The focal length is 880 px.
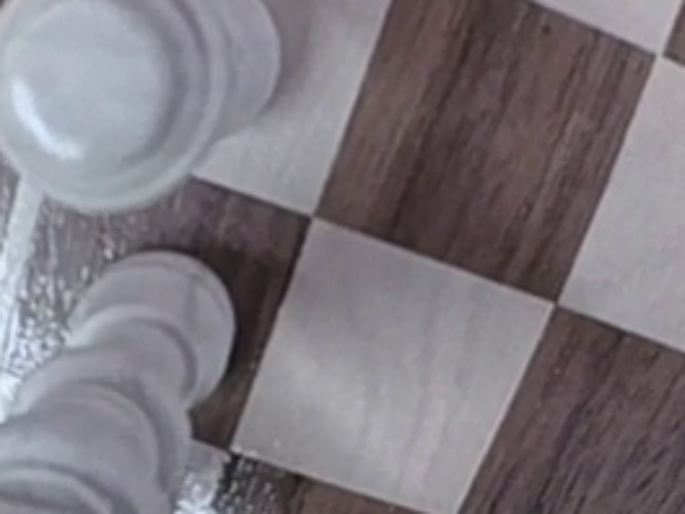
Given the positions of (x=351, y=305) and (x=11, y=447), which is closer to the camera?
(x=11, y=447)

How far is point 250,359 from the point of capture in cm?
10.1

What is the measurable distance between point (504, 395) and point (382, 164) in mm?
31

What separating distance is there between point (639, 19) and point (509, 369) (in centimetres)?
4.3

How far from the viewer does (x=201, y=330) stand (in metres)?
0.091

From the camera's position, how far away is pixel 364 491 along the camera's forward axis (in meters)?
0.106

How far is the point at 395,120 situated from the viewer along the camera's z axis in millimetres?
94

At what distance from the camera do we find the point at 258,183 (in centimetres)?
9.6

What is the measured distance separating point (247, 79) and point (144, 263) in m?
0.024

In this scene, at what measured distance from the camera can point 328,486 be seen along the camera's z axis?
0.346ft

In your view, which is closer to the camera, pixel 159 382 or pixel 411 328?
pixel 159 382

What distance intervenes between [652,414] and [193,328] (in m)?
0.057

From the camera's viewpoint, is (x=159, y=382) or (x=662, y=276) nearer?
(x=159, y=382)

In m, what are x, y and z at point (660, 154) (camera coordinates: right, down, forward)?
(0.036, -0.012, 0.095)

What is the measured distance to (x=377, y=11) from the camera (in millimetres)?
91

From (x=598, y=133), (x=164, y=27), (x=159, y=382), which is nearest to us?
(x=164, y=27)

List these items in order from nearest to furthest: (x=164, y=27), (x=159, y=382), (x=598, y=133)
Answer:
(x=164, y=27)
(x=159, y=382)
(x=598, y=133)

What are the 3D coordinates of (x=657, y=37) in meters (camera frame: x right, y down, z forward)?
(0.035, -0.024, 0.092)

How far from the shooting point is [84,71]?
46 mm

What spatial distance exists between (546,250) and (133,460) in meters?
0.056

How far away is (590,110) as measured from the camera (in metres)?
0.094

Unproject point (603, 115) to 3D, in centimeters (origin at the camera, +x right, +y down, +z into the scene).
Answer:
(2.9, -1.6, 9.4)
